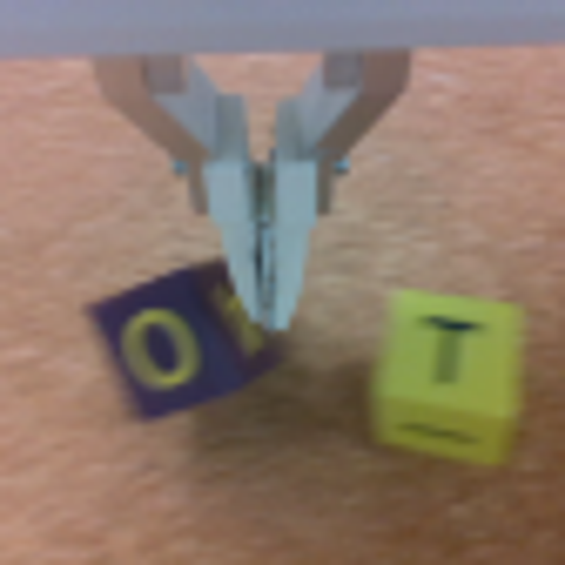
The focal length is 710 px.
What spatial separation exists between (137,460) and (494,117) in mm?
185

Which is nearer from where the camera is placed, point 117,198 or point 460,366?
point 460,366

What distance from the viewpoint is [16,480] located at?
8.48 inches

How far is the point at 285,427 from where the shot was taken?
21.6 centimetres

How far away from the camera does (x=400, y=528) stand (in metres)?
0.197

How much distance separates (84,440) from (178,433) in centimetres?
2.9

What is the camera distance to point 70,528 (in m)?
0.206

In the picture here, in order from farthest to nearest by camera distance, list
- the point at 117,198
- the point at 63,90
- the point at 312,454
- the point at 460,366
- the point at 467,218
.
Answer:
the point at 63,90
the point at 117,198
the point at 467,218
the point at 312,454
the point at 460,366

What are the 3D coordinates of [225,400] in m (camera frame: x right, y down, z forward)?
(-0.020, 0.037, 0.223)

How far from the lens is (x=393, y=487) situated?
20.3 cm

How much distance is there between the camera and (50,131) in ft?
0.978

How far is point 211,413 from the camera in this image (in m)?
0.221

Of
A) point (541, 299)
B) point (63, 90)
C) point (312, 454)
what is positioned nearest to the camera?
point (312, 454)

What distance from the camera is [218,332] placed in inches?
7.05

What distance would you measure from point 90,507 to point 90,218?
11.0 centimetres

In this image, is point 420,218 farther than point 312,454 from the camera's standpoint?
Yes

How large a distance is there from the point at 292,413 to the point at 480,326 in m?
0.064

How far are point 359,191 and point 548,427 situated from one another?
0.352ft

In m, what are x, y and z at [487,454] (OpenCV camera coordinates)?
(0.054, 0.047, 0.195)

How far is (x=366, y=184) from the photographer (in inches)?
10.50

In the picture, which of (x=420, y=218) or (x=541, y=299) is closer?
(x=541, y=299)

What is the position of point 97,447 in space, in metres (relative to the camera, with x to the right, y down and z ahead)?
(-0.059, 0.050, 0.219)

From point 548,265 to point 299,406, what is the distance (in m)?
0.097
